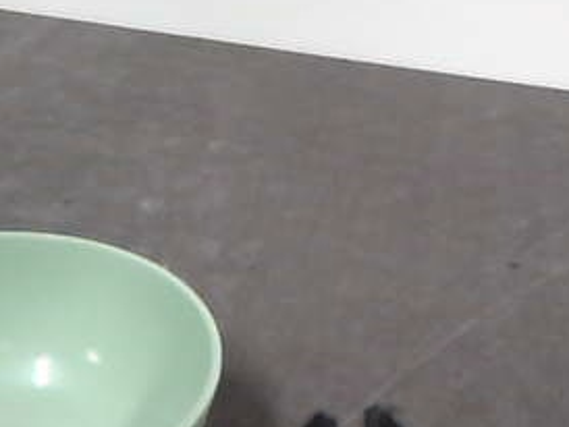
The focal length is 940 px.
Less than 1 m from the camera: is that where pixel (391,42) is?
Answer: Yes.
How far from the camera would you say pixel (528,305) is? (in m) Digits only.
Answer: 0.429
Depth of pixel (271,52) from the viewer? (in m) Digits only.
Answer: 0.722
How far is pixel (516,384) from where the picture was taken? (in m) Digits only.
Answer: 0.375
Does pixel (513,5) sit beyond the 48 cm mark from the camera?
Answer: Yes.
